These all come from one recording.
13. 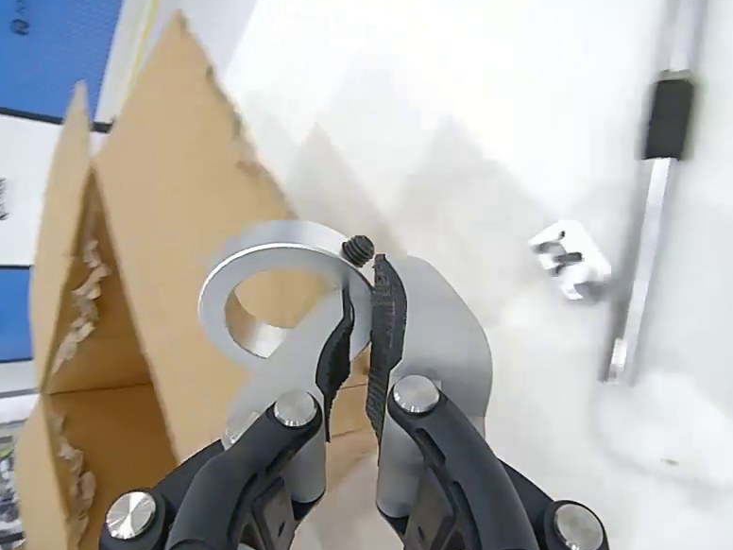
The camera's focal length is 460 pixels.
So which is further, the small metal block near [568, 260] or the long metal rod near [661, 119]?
small metal block
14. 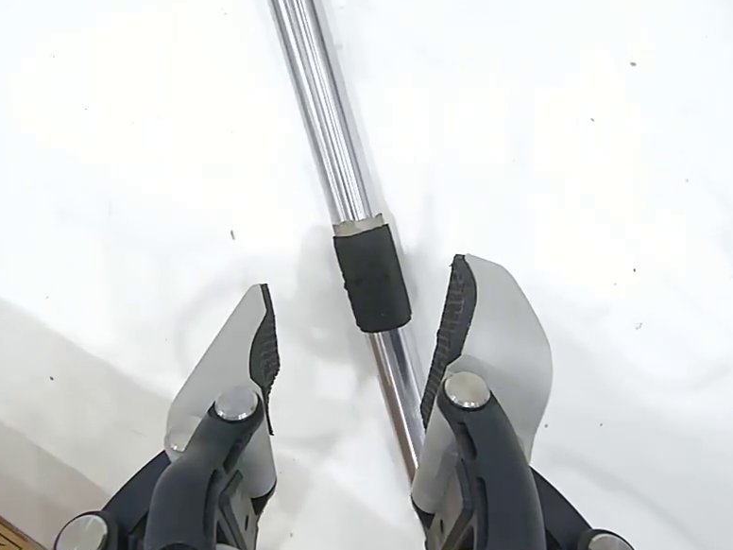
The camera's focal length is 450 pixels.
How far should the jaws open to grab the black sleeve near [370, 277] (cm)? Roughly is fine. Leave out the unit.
2
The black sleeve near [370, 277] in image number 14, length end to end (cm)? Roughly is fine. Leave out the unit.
4
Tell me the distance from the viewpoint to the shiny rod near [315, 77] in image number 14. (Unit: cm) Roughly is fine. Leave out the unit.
13
